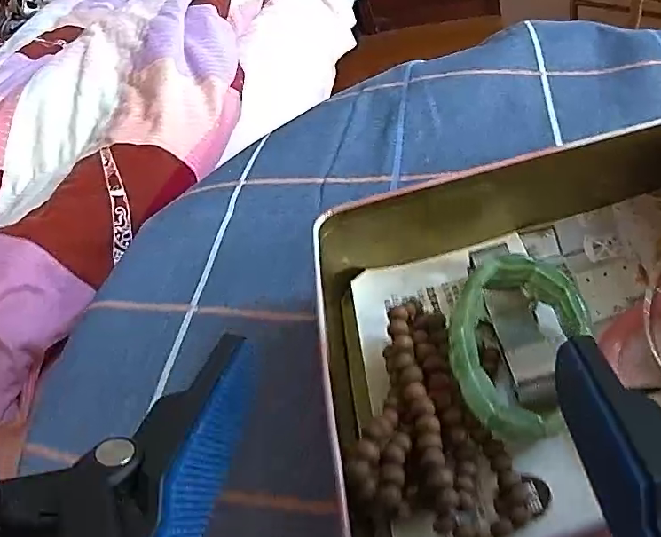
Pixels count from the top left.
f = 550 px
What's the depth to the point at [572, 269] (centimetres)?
It's 21.7 centimetres away.
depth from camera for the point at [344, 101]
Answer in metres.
Looks like 0.346 metres.
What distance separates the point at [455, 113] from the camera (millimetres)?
Looks like 308 millimetres.
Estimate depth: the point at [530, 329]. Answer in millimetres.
Depth: 187 millimetres.
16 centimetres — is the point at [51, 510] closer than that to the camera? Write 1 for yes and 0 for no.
1
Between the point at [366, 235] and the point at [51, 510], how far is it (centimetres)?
My estimate is 17.7 centimetres.
